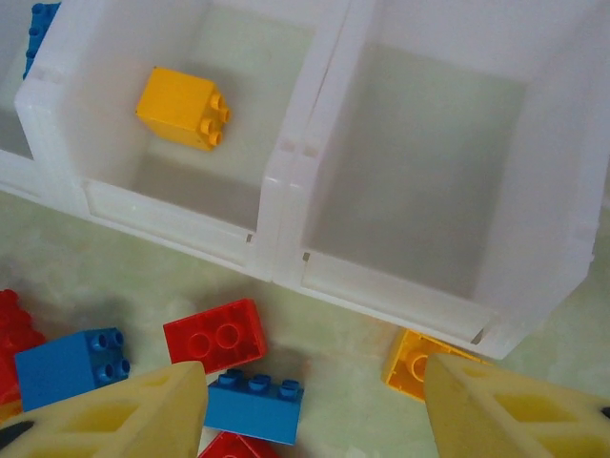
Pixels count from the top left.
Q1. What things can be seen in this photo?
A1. Toy bricks, white bins, gripper fingers

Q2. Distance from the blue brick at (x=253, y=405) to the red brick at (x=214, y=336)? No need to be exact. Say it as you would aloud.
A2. forty-one millimetres

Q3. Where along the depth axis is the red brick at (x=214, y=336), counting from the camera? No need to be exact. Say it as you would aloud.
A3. one hundred ninety-nine millimetres

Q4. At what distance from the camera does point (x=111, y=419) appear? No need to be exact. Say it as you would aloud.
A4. seventy-two millimetres

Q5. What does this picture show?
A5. A gripper with pale yellow fingers is held above colourful toy bricks lying in front of white plastic bins.

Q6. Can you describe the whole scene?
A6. White open bins stand side by side on a pale greenish surface, with a yellow brick in one, a blue brick in another and the right-hand one empty. Red, blue and yellow toy bricks are scattered on the surface in front of them. Two pale yellow gripper fingers reach in from the bottom of the view.

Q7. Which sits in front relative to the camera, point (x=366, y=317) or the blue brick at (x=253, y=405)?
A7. the blue brick at (x=253, y=405)

